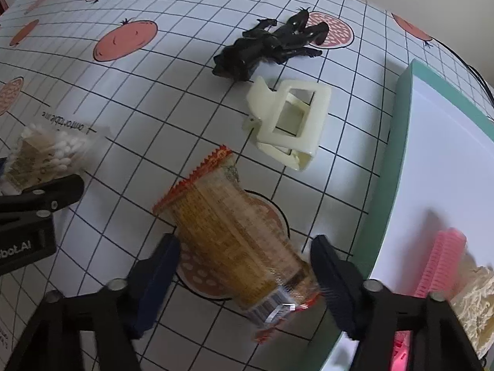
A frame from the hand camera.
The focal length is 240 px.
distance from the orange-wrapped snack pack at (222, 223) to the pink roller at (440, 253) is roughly 14 centimetres
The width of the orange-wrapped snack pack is 4 centimetres.
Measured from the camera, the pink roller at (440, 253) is 11 centimetres away.
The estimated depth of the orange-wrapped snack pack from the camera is 11 centimetres.
